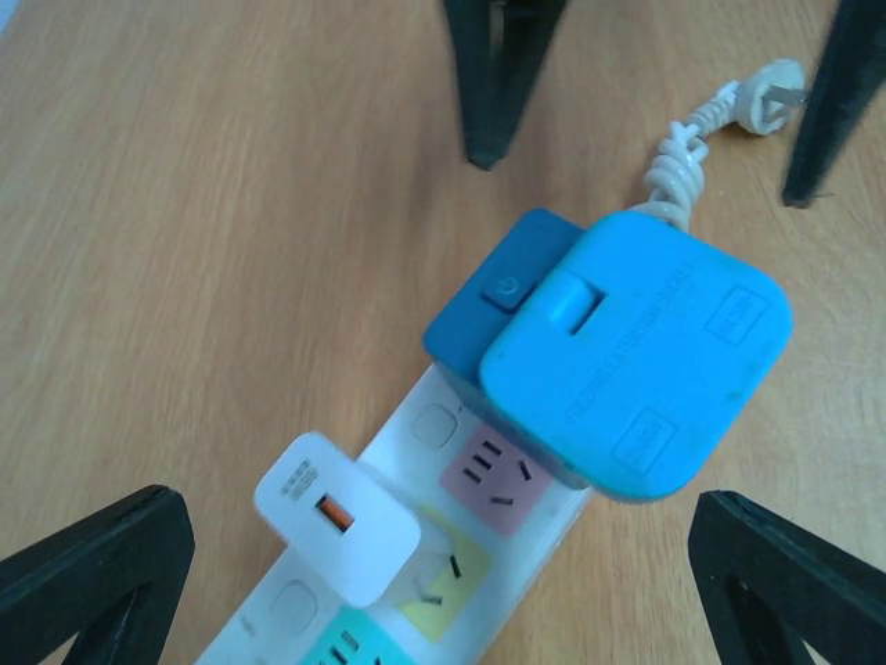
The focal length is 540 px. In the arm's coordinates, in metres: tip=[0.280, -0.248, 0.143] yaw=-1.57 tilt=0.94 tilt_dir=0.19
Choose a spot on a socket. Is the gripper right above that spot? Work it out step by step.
Socket: pixel (493, 478)
Spot straight below the gripper: (519, 558)
Error right in the picture ≈ -0.008 m
Error up in the picture ≈ 0.027 m
Picture right, in the arm's axes = (cos(yaw), sin(yaw)) = (cos(-1.57), sin(-1.57)) = (0.001, -1.000)
Picture up, in the arm's axes = (-sin(yaw), cos(yaw)) = (1.000, 0.001)
Move = error right * picture right + error up * picture up = -0.008 * (0.001, -1.000) + 0.027 * (1.000, 0.001) = (0.027, 0.008) m
Goal = tip + move = (0.280, -0.248) + (0.027, 0.008) = (0.307, -0.240) m
Length of the move = sqrt(0.027^2 + 0.008^2) = 0.028 m
Lined up (within 0.02 m)? 0.028 >= 0.02, so no
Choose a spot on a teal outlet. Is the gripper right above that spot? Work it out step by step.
Teal outlet: pixel (352, 640)
Spot straight below the gripper: (519, 558)
Error right in the picture ≈ -0.059 m
Error up in the picture ≈ -0.027 m
Picture right, in the arm's axes = (cos(yaw), sin(yaw)) = (cos(-1.57), sin(-1.57)) = (0.001, -1.000)
Picture up, in the arm's axes = (-sin(yaw), cos(yaw)) = (1.000, 0.001)
Move = error right * picture right + error up * picture up = -0.059 * (0.001, -1.000) + (-0.027) * (1.000, 0.001) = (-0.027, 0.059) m
Goal = tip + move = (0.280, -0.248) + (-0.027, 0.059) = (0.253, -0.189) m
Length of the move = sqrt((-0.027)^2 + 0.059^2) = 0.065 m
Lined up (within 0.02 m)? 0.065 >= 0.02, so no
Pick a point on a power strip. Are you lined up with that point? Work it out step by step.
Power strip: pixel (505, 513)
Spot straight below the gripper: (519, 558)
Error right in the picture ≈ -0.004 m
Error up in the picture ≈ 0.015 m
Picture right, in the arm's axes = (cos(yaw), sin(yaw)) = (cos(-1.57), sin(-1.57)) = (0.001, -1.000)
Picture up, in the arm's axes = (-sin(yaw), cos(yaw)) = (1.000, 0.001)
Move = error right * picture right + error up * picture up = -0.004 * (0.001, -1.000) + 0.015 * (1.000, 0.001) = (0.015, 0.004) m
Goal = tip + move = (0.280, -0.248) + (0.015, 0.004) = (0.295, -0.244) m
Length of the move = sqrt(0.015^2 + 0.004^2) = 0.016 m
Lined up (within 0.02 m)? 0.016 < 0.02, so yes
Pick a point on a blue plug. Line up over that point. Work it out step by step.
Blue plug: pixel (634, 353)
Spot straight below the gripper: (519, 558)
Error right in the picture ≈ 0.039 m
Error up in the picture ≈ 0.040 m
Picture right, in the arm's axes = (cos(yaw), sin(yaw)) = (cos(-1.57), sin(-1.57)) = (0.001, -1.000)
Picture up, in the arm's axes = (-sin(yaw), cos(yaw)) = (1.000, 0.001)
Move = error right * picture right + error up * picture up = 0.039 * (0.001, -1.000) + 0.040 * (1.000, 0.001) = (0.040, -0.039) m
Goal = tip + move = (0.280, -0.248) + (0.040, -0.039) = (0.320, -0.287) m
Length of the move = sqrt(0.040^2 + (-0.039)^2) = 0.056 m
Lined up before the move (within 0.02 m)? 0.056 >= 0.02, so no
